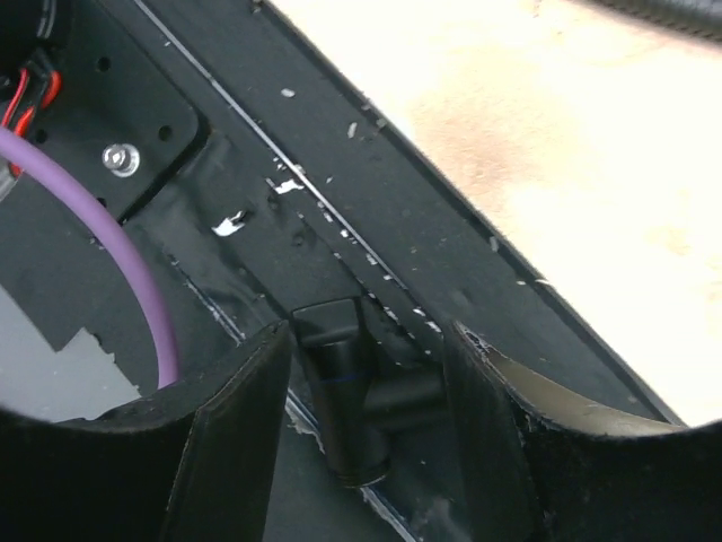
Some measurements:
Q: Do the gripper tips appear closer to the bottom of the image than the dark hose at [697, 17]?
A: yes
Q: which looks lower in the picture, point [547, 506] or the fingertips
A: point [547, 506]
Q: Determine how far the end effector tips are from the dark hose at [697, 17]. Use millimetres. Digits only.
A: 156
